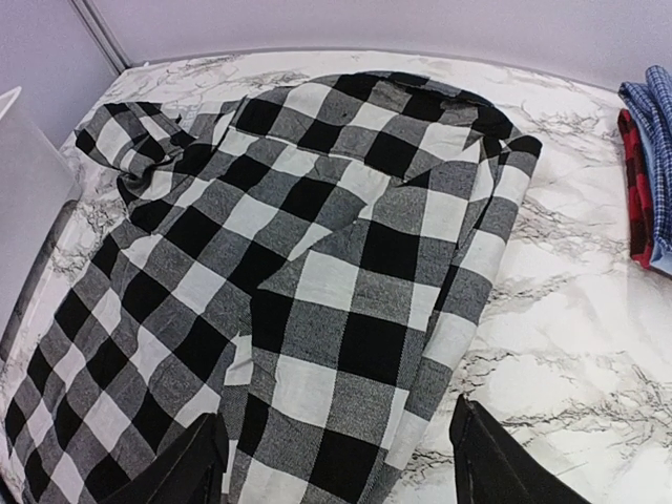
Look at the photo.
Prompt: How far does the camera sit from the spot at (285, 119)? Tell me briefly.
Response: The depth is 36.3 centimeters.

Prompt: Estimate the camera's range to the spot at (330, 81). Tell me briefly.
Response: Looks like 36.6 centimeters.

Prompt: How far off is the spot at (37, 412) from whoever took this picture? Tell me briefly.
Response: 26.4 centimeters, roughly.

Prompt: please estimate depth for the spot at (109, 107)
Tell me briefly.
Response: Roughly 34.4 centimeters from the viewpoint.

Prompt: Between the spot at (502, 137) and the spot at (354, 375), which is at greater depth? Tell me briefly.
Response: Looks like the spot at (502, 137).

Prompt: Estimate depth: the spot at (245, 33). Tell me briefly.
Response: 48.8 centimeters.

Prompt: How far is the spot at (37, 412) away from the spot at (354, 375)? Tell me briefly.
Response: My estimate is 33.4 centimeters.

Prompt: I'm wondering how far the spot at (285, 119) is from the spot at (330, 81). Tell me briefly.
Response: It comes to 6.6 centimeters.

